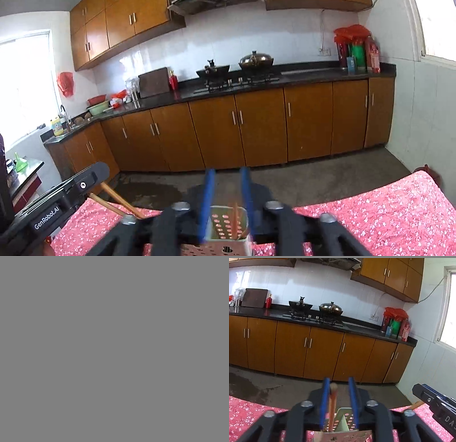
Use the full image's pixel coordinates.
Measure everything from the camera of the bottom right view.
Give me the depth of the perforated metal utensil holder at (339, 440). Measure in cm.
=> 21.8 cm
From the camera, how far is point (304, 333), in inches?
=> 51.1 in
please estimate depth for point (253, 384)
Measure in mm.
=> 1135 mm
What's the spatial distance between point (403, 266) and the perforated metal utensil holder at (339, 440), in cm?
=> 215.9 cm
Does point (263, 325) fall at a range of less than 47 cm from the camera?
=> nope
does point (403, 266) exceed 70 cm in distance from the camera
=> yep
